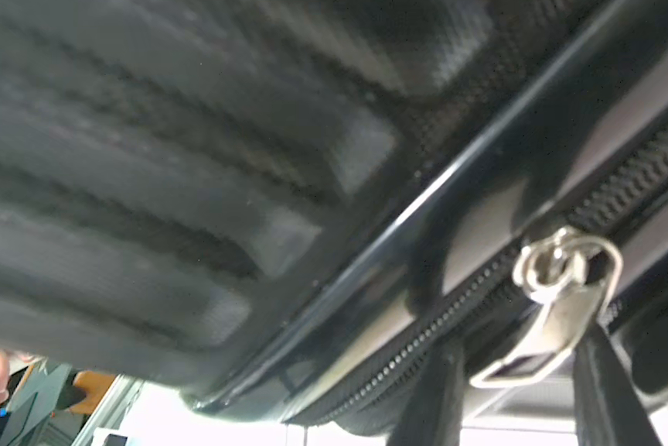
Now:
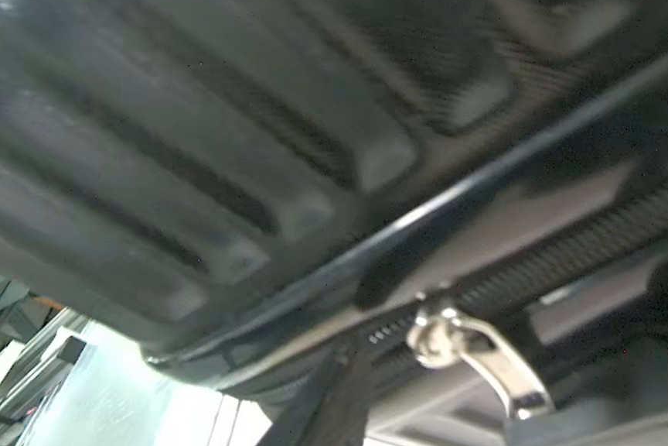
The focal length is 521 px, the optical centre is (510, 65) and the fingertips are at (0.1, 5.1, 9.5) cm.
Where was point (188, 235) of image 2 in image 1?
[215, 221]
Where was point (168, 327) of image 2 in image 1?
[210, 357]
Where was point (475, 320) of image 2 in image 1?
[592, 236]
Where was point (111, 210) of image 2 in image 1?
[109, 215]
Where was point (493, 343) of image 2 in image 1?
[612, 262]
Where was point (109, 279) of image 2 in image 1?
[122, 311]
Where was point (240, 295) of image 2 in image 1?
[292, 291]
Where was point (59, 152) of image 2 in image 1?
[21, 150]
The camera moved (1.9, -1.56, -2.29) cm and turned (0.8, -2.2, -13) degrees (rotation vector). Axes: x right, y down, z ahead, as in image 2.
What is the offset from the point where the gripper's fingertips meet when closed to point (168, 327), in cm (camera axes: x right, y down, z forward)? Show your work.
Same point in image 1: (210, 357)
Lens distortion: small, but non-square pixels can throw off triangulation
Estimated depth ≈ 10.5 cm
Right of the camera ≈ -6.9 cm
Down from the camera ≈ 4.9 cm
Offset = (right, down, depth) − fingertips = (-6.9, 4.9, 10.5) − (0.1, 5.1, 9.5) = (-7.0, -0.2, 1.0) cm
Between the fingers? no
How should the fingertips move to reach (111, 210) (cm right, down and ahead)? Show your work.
Same point in image 1: (109, 215)
Lens distortion: small
Corrected for the turn = (109, 215) rotated by (-0.8, 2.2, 13) degrees = (115, 129)
Parallax in y = 129 − 210 = -81 px
Pixels from centre = 129 − 65 = 64 px
Depth = (focal length × move down − pixels from centre × move ahead) / parallax = (521 × (-1.56) − 64 × (-2.29)) / (-81) = (-812.76 − (-146.56)) / (-81) = -666.2 / (-81) = 8.2 cm
Right of the camera ≈ -6.3 cm
Down from the camera ≈ 2.1 cm
Offset = (right, down, depth) − fingertips = (-6.3, 2.1, 8.2) − (0.1, 5.1, 9.5) = (-6.4, -3.0, -1.3) cm
Between the fingers? no
